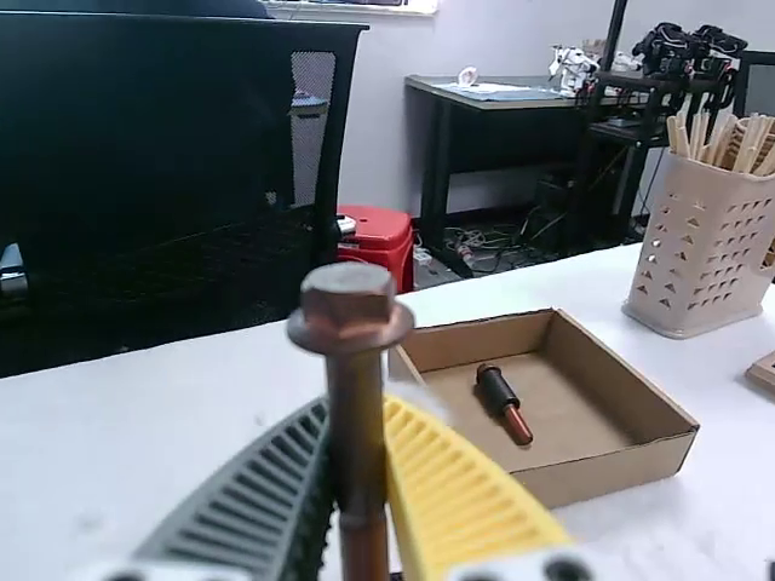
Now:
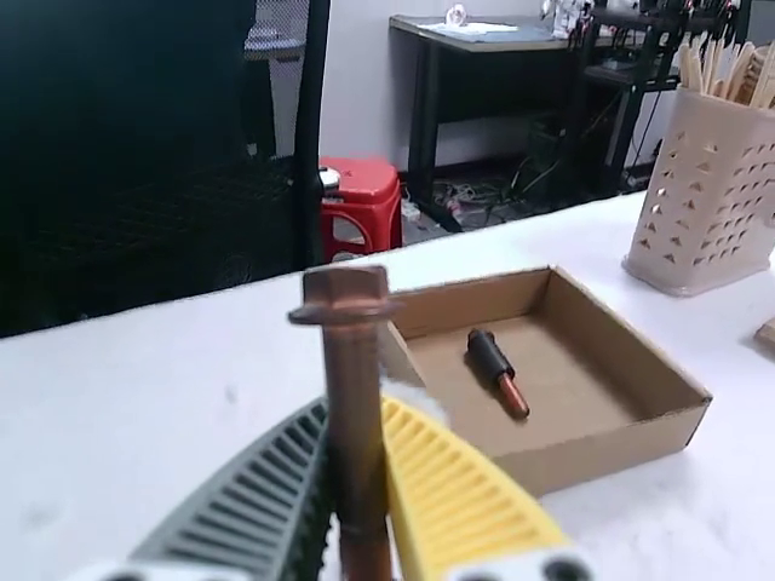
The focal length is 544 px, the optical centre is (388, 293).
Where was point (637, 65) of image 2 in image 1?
[641, 123]
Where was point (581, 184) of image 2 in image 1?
[590, 234]
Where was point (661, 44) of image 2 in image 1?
[664, 103]
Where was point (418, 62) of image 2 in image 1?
[431, 118]
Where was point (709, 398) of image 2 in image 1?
[696, 427]
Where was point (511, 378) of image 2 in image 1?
[516, 408]
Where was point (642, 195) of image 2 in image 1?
[639, 246]
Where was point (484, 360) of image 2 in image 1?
[492, 391]
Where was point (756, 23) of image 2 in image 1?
[753, 86]
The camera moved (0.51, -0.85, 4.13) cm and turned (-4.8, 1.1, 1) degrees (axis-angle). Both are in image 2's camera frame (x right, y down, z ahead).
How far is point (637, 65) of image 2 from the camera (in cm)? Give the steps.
In image 1: (641, 123)
Lens distortion: small
Without the rotation = (641, 123) rotated by (4.8, -1.1, -1) degrees = (632, 69)
Disparity in x = 632 - 637 = -5 px, too small to triangulate
Depth ≈ 173.0 cm
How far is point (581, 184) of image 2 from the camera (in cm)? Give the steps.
In image 1: (590, 234)
Lens distortion: small
Without the rotation = (590, 234) rotated by (4.8, -1.1, -1) degrees = (579, 184)
Disparity in x = 579 - 581 = -2 px, too small to triangulate
Depth ≈ 228.0 cm
